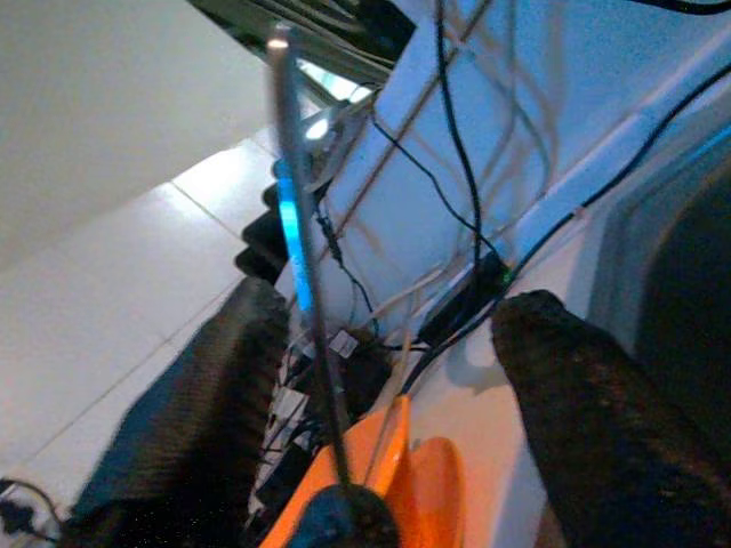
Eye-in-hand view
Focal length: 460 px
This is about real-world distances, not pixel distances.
From the point at column 470, row 198 to the point at column 33, row 465 it is 70.2 cm.
From the lens, the point at column 33, row 465 is about 63.8 cm away.
Of the point at column 627, row 176 and the point at column 263, row 328, the more remote from the camera is the point at column 627, row 176.
The point at column 470, row 198 has a depth from the camera of 51.8 cm.
